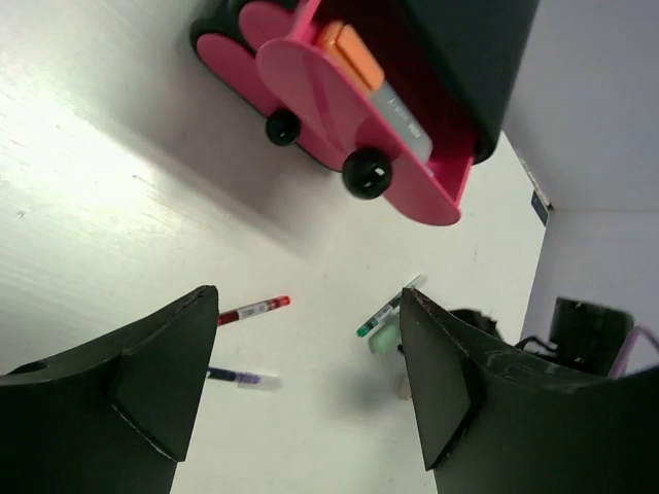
[INFO] lens-to-point at [79, 386] distance: 2.6 in
[INFO] dist the point at [188, 196] to the point at [493, 382]: 11.7 in
[INFO] additional distance the point at [173, 81] beyond the point at [90, 371]: 9.3 in
[INFO] farthest of the point at [493, 382] and the point at [188, 196]: the point at [188, 196]
[INFO] viewer distance to the point at [410, 304]: 5.2 in
